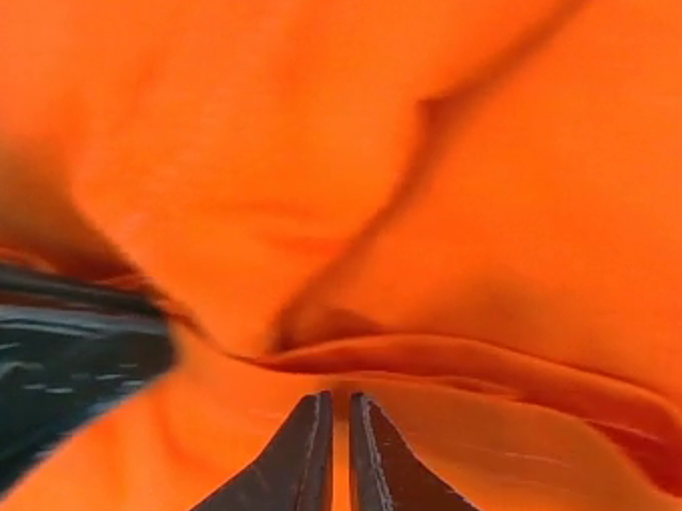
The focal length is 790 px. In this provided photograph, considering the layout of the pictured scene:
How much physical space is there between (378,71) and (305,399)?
57 mm

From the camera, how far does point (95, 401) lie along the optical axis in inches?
6.20

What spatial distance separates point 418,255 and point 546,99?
0.115ft

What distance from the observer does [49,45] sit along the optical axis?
0.160 metres

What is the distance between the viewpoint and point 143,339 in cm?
16.2

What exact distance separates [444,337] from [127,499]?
0.339 feet

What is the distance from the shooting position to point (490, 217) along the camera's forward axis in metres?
0.139

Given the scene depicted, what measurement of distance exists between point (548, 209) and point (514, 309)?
2.0 centimetres

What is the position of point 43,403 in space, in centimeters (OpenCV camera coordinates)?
(-5.7, 2.9, 15.0)

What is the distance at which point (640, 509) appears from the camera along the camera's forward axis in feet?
0.459

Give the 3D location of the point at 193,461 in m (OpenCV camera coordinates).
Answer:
(-0.035, 0.050, 0.186)

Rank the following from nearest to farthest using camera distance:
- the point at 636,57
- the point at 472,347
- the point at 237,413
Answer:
the point at 636,57 < the point at 472,347 < the point at 237,413

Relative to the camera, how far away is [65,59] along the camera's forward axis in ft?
0.521

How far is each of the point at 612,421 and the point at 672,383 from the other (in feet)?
0.041

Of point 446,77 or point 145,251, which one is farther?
point 145,251

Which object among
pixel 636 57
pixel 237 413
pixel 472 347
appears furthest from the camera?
pixel 237 413

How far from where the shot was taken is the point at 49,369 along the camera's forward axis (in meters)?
0.150

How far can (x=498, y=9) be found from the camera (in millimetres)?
125

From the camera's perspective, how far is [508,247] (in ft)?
0.458

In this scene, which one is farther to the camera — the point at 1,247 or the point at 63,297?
the point at 1,247

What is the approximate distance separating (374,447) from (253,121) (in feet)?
0.198

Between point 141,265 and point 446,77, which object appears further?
point 141,265

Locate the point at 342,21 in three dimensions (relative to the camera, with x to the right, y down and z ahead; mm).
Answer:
(0, -38, 131)
